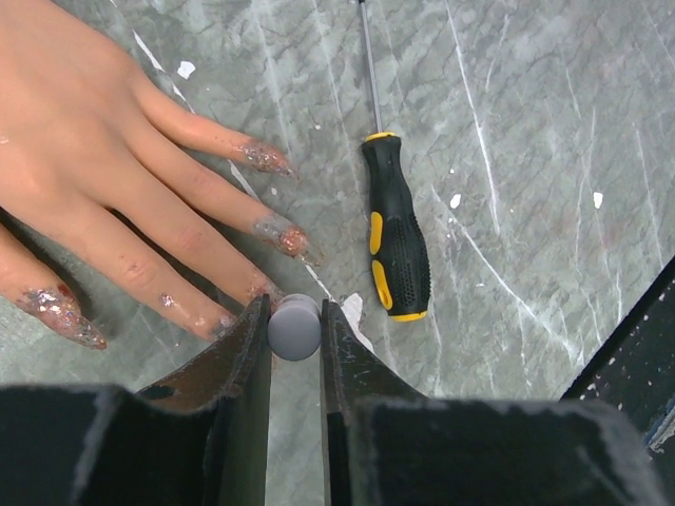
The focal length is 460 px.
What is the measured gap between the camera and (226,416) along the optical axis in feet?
0.22

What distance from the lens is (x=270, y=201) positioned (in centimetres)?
19.8

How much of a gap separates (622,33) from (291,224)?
25.9cm

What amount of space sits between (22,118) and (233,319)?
9.2 cm

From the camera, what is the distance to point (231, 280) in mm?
171

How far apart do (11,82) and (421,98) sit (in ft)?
0.57

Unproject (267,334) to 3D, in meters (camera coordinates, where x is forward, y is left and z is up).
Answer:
(0.120, 0.019, -0.022)

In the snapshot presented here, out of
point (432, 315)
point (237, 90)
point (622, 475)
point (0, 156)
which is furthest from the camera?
point (432, 315)

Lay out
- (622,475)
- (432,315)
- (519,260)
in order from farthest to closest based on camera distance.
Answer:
(519,260) → (432,315) → (622,475)

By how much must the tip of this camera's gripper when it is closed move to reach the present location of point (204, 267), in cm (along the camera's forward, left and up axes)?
(1.8, 3.7, 1.3)

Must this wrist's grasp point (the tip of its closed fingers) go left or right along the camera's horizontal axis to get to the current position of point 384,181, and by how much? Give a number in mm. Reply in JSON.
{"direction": "right", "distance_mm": 33}

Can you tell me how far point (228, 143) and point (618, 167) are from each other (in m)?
0.25

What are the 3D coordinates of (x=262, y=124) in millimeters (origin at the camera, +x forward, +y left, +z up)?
(197, 33, 56)

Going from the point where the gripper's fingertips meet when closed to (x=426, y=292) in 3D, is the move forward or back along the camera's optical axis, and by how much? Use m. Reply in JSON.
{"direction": "forward", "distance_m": 0.054}

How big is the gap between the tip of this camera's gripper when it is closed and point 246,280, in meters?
0.03

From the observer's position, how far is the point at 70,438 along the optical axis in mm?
32

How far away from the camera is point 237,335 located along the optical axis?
10.5 centimetres

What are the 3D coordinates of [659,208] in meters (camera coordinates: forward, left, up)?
(0.305, -0.212, 0.029)

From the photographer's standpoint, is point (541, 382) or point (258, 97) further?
point (541, 382)

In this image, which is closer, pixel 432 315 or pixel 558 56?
pixel 432 315

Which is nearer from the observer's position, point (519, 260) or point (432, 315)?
point (432, 315)

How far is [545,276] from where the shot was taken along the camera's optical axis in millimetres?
264

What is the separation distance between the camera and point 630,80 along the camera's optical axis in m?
0.29

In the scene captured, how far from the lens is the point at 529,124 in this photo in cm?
25.9

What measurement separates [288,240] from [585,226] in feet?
0.64

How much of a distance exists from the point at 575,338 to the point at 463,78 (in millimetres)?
164

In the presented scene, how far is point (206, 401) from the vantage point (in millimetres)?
69
